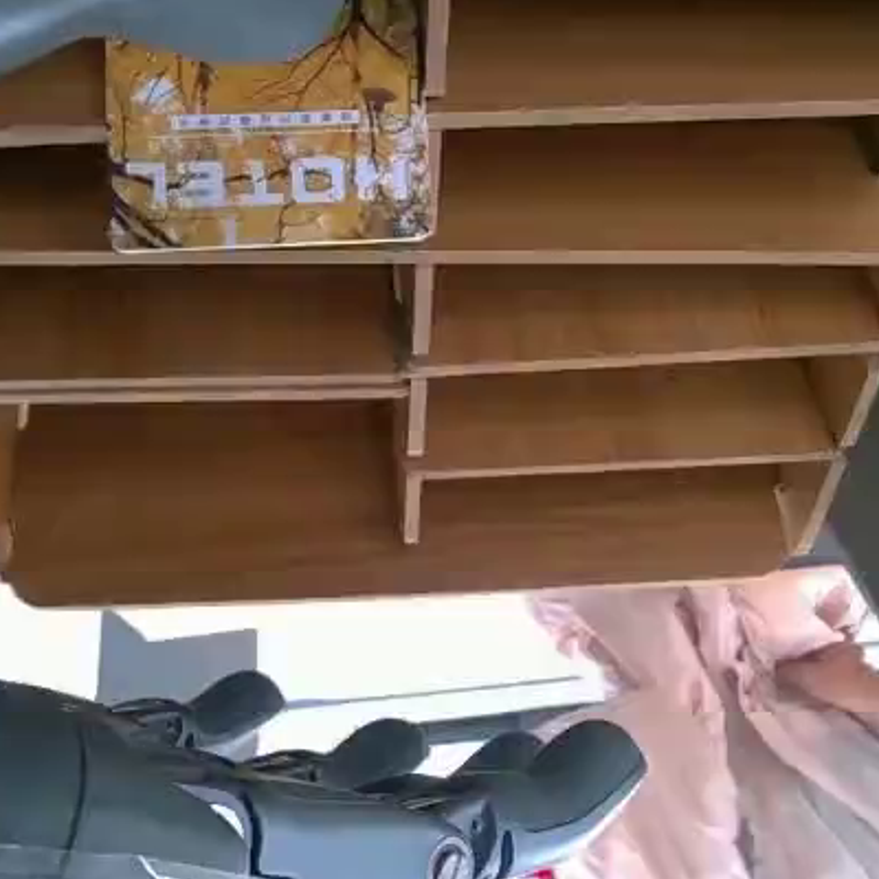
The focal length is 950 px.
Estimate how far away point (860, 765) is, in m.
0.83
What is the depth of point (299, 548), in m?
0.23
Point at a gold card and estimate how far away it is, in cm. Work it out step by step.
Position in the image: (266, 139)
Edge pixels: (110, 125), (420, 106)
Apparent size = √((420 − 110)² + (125 − 106)²) = 311 px
True size ≈ 5.2 cm
Distance = focal length × true size ÷ apparent size = 950 × 5.2 ÷ 311 = 15.9 cm
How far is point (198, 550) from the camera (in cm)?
23.3
